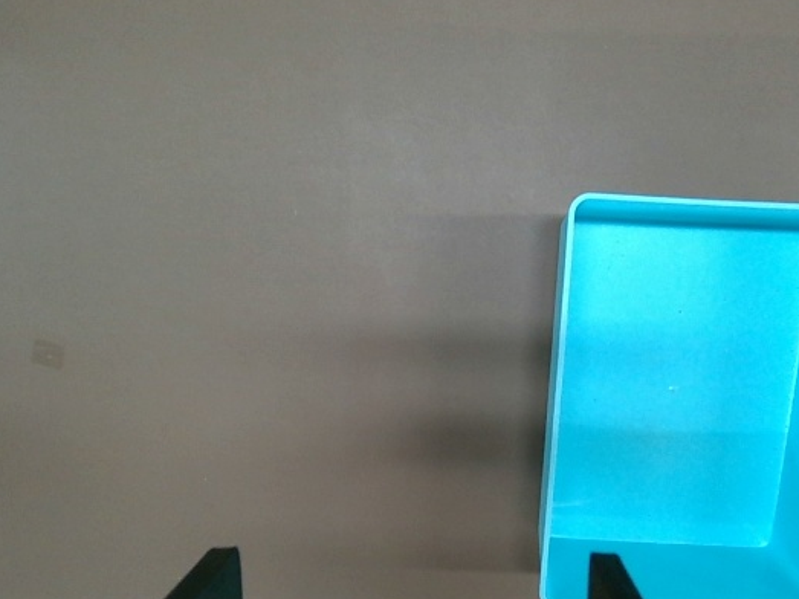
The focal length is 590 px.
Aligning the TCP with the box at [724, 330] requires a shift to the right.
The approach-axis offset between the TCP and the box is 37 cm.
As shown by the wrist cam, the gripper reaches the box in aim by moving up.
